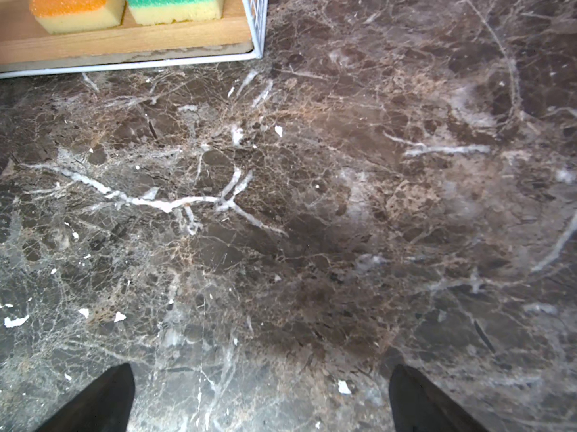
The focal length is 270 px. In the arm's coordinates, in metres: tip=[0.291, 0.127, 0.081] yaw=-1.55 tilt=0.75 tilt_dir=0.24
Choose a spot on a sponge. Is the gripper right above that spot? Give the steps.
Sponge: at (158, 2)
Going straight down, the gripper lands at: (279, 350)
Gap right in the image ~ -0.079 m
Gap up in the image ~ 0.224 m
Image right, in the arm's axes = (cos(yaw), sin(yaw)) = (cos(-1.55), sin(-1.55)) = (0.021, -1.000)
Image up, in the arm's axes = (-sin(yaw), cos(yaw)) = (1.000, 0.021)
Move = gap right * image right + gap up * image up = -0.079 * (0.021, -1.000) + 0.224 * (1.000, 0.021) = (0.222, 0.084) m
Goal = tip + move = (0.291, 0.127) + (0.222, 0.084) = (0.513, 0.211) m
Distance to move = sqrt(0.222**2 + 0.084**2) = 0.237 m
Lined up (within 0.02 m)? 0.237 >= 0.02, so no
